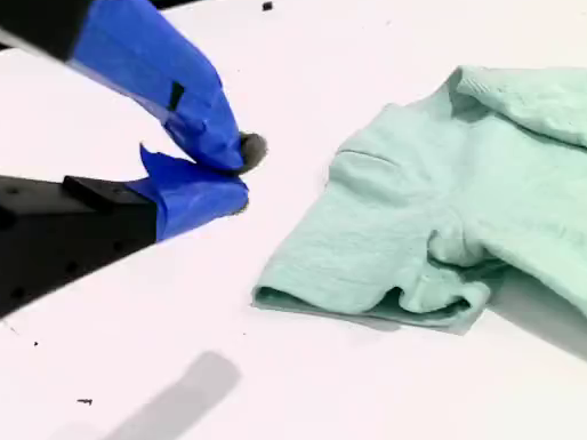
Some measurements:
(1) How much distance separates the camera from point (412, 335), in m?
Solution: Around 0.159 m.
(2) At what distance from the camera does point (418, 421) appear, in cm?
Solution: Looks like 13.5 cm.
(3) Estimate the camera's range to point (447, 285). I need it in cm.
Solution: Depth: 16.4 cm.
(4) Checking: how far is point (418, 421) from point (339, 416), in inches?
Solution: 0.8 in
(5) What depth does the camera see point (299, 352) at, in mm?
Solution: Somewhere near 162 mm.
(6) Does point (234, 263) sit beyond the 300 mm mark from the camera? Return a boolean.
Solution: False
